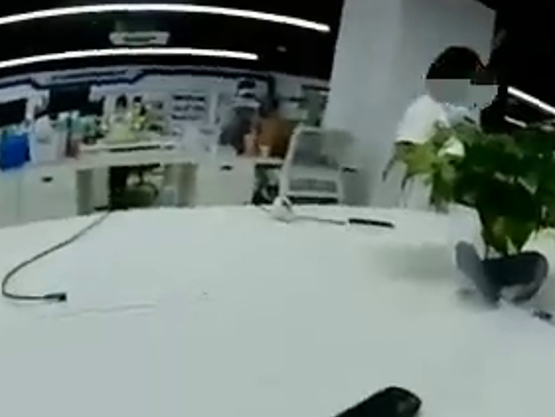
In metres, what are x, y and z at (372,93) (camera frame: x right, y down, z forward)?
(0.733, -0.974, 3.317)

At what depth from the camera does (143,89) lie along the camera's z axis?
485.4cm

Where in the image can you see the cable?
[56, 295]

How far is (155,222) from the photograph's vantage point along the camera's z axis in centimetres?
94.6

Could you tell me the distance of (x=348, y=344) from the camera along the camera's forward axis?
0.441 m

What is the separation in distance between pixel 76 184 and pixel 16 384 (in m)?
2.311

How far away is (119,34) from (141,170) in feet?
6.911

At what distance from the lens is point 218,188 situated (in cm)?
271.2

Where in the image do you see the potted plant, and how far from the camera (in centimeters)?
(506, 194), 63.7 centimeters

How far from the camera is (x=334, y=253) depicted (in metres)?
0.782

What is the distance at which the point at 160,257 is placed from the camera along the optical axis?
701 millimetres

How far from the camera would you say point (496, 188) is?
0.647m

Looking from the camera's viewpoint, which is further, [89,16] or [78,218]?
[89,16]

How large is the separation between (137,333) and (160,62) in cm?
508.9

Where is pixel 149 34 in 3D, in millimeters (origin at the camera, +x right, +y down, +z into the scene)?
(-1631, -2268, 4800)

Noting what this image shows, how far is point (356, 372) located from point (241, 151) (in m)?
2.817

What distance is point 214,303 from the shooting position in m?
0.532

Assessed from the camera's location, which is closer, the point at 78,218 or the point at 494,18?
the point at 78,218
